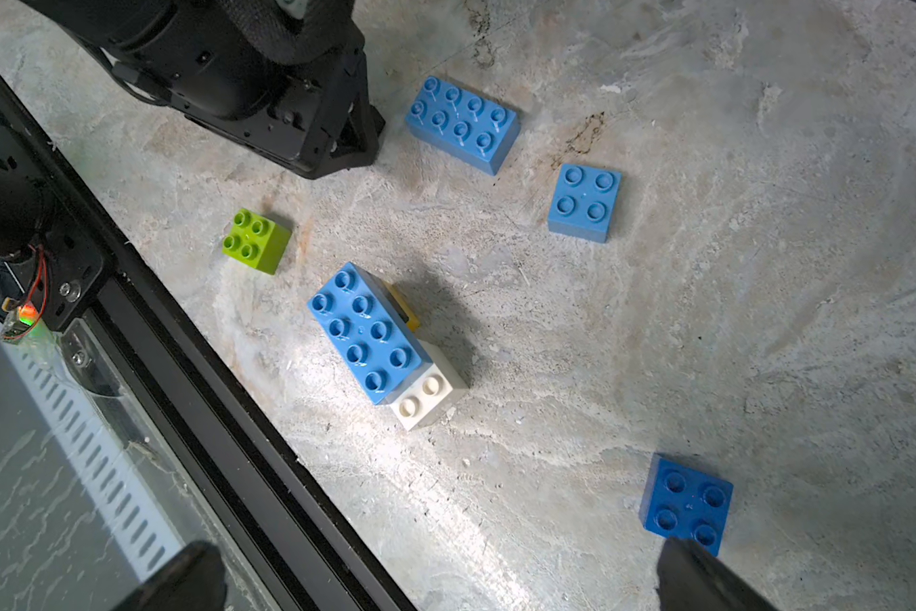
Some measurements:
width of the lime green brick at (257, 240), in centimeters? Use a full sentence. The real width of the lime green brick at (257, 240) is roughly 3.6 cm.
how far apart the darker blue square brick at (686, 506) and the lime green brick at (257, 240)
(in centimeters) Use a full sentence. Measured point to point, the darker blue square brick at (686, 506) and the lime green brick at (257, 240) are 27.2 cm apart.
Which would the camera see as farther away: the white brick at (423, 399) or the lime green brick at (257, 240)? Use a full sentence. Seen from the camera, of the white brick at (423, 399) and the lime green brick at (257, 240) the further one is the lime green brick.
